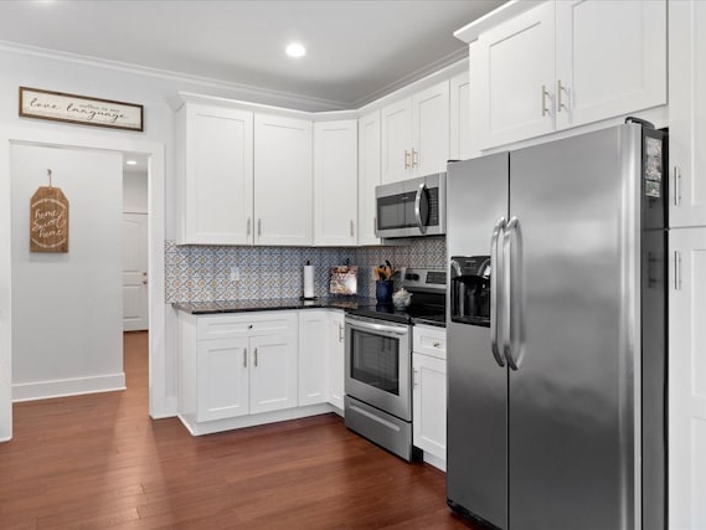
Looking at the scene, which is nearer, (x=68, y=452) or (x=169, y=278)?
(x=68, y=452)

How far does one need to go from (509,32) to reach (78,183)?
13.8 ft

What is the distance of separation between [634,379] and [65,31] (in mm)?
3787

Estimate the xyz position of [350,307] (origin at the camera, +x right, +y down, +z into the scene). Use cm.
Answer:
(-2, 31, 386)

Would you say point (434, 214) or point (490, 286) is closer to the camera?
point (490, 286)

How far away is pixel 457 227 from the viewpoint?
8.29 ft

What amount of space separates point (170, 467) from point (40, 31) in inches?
115

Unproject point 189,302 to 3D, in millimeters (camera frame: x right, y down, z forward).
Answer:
(-1321, 300, 4206)

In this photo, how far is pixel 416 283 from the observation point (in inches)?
158

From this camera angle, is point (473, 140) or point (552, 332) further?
point (473, 140)

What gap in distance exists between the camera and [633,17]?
201 centimetres

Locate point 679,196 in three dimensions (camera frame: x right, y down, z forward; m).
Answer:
(1.17, -0.24, 1.90)

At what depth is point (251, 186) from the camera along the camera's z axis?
4121 mm

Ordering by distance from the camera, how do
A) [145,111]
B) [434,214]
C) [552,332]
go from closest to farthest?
[552,332]
[434,214]
[145,111]

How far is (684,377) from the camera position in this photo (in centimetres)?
188

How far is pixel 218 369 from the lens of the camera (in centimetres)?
372

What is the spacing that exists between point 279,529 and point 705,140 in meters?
2.35

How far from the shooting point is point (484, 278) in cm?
240

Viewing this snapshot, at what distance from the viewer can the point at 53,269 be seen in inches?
192

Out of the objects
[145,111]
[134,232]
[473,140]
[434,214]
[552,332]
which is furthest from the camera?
[134,232]

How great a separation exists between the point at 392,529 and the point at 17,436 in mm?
2840

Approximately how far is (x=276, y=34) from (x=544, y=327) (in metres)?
2.56

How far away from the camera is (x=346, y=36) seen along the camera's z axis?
11.4 ft
